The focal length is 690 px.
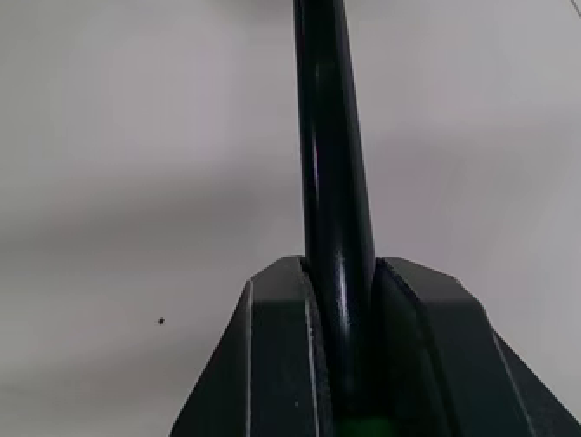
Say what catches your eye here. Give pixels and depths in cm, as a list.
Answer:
- marker [328,122]: 10.4 cm

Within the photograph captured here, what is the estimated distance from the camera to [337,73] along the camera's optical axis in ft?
0.353

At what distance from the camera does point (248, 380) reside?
65 millimetres

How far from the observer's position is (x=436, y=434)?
0.214 feet

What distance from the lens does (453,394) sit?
0.065 meters

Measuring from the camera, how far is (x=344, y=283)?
9.1 centimetres

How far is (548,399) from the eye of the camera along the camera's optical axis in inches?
2.63

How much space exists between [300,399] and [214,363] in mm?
11

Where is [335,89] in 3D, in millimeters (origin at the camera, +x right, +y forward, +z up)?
(7, 106, 20)

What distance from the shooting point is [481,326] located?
0.241 ft

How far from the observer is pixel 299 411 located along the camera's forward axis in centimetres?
6.2

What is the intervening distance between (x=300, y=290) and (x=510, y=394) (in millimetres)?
26

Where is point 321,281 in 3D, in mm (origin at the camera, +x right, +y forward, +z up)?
(4, 91, -8)
